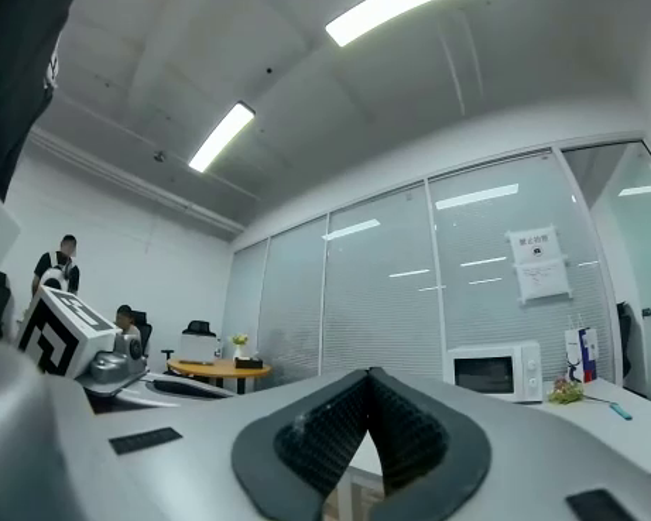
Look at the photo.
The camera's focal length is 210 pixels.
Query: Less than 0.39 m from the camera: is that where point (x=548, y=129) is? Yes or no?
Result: no
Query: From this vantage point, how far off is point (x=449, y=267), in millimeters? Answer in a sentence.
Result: From where the picture was taken, point (x=449, y=267) is about 1307 mm away.
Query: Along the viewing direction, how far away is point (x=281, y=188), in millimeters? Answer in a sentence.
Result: Point (x=281, y=188) is at a depth of 3235 mm.
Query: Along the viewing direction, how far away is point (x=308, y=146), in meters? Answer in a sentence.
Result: The distance from the camera to point (x=308, y=146) is 2.898 m.
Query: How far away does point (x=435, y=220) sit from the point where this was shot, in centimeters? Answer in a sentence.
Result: The camera sees point (x=435, y=220) at a depth of 147.3 cm.
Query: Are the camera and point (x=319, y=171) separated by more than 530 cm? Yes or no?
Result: no
